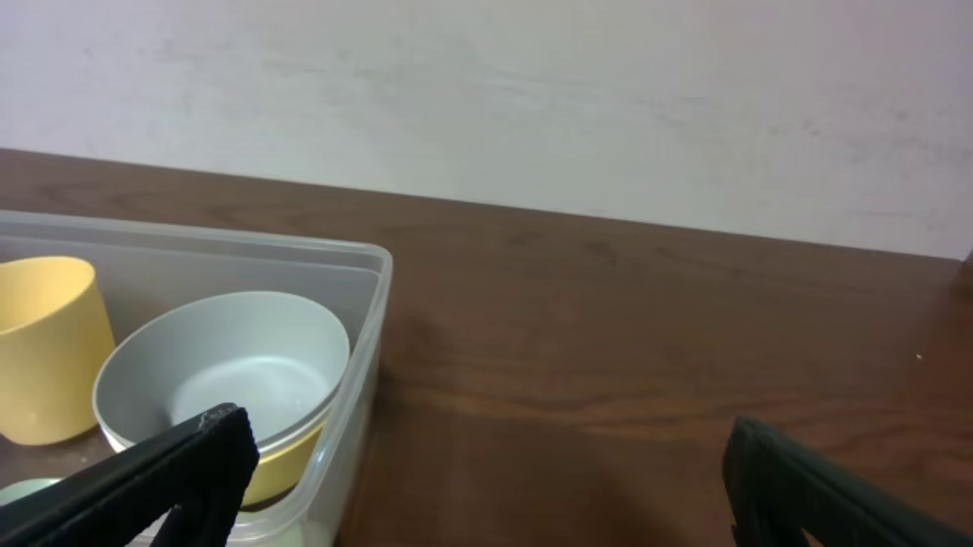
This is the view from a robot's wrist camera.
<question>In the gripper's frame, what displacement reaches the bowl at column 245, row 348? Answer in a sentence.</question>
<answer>You'd move 148 millimetres to the left, 99 millimetres down and 185 millimetres forward.</answer>
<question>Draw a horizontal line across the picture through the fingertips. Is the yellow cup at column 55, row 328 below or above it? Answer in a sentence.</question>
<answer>The yellow cup at column 55, row 328 appears above the fingertips in the picture.</answer>
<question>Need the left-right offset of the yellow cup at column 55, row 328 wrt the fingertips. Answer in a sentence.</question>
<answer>Measured left/right from the fingertips, the yellow cup at column 55, row 328 sits 208 millimetres to the left.</answer>
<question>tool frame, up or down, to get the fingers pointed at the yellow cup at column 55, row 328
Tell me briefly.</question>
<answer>Move down.</answer>
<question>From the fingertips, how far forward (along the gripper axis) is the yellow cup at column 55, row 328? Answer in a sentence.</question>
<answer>Along where the gripper points, the separation between its tips and the yellow cup at column 55, row 328 is 131 millimetres.</answer>
